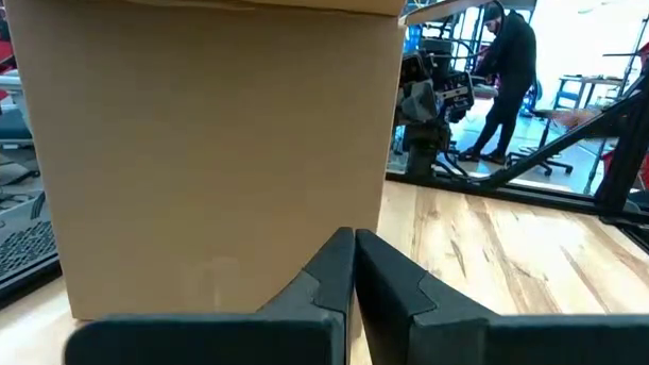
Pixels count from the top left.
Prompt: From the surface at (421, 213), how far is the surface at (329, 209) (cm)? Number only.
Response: 38.0

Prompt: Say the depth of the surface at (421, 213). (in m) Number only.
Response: 0.602

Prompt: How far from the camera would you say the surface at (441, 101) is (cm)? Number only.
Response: 56.1

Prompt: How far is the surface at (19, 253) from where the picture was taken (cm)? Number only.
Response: 37.0

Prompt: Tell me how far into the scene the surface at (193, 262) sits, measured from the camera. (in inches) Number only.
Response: 10.8

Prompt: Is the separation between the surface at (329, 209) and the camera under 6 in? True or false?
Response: False.

